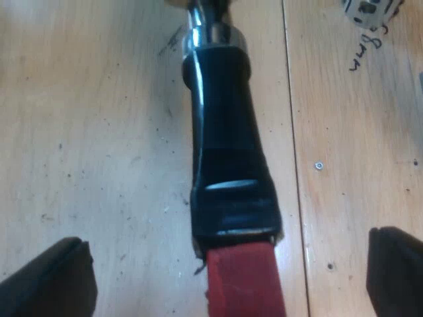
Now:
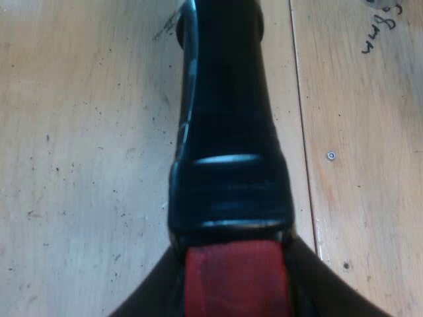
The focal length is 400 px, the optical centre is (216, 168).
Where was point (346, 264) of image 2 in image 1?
[330, 265]
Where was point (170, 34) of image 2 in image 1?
[174, 50]
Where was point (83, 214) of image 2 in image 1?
[92, 216]
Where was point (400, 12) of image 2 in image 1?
[386, 32]
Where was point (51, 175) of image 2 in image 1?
[63, 181]
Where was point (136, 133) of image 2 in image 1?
[141, 143]
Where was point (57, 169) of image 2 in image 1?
[68, 175]
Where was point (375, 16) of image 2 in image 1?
[362, 35]
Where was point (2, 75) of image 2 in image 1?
[18, 87]
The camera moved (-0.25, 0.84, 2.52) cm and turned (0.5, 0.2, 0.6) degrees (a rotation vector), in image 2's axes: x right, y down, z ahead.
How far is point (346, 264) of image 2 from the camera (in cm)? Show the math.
Same point in image 1: (330, 265)
Lens distortion: small
Without the rotation = (330, 265) rotated by (-0.5, -0.2, -0.6) degrees = (330, 267)
Shift in x = 330 − 346 = -16 px
Pixels from centre = 330 − 216 = 114 px
Depth = (focal length × move right − pixels from centre × move ahead) ÷ shift = (400 × (-0.25) − 114 × 2.52) ÷ (-16) = (-100 − 287.28) ÷ (-16) = -387.28 ÷ (-16) = 24.2 cm
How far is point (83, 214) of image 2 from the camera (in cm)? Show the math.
Same point in image 1: (92, 216)
Lens distortion: small
Without the rotation = (92, 216) rotated by (-0.5, -0.2, -0.6) degrees = (91, 221)
Shift in x = 91 − 83 = 8 px, too small to triangulate
Depth ≈ 26.2 cm
